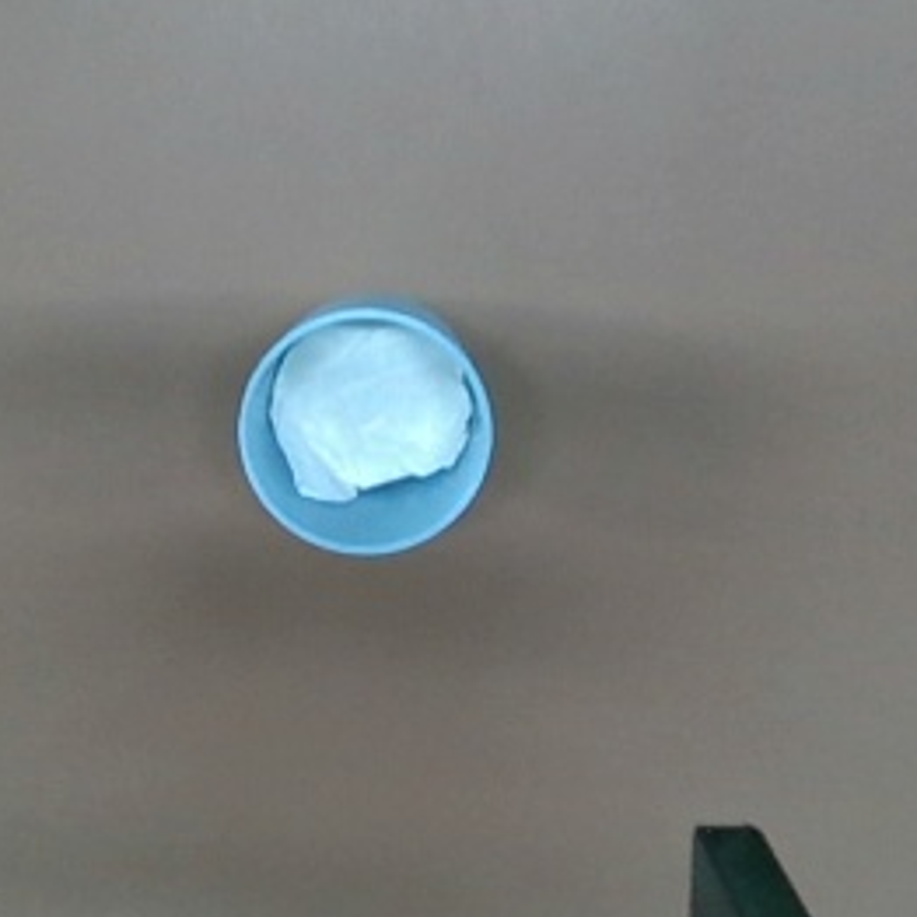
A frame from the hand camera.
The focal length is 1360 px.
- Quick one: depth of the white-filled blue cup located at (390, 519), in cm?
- about 47.1 centimetres
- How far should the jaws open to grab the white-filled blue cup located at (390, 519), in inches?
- about 3.4 inches
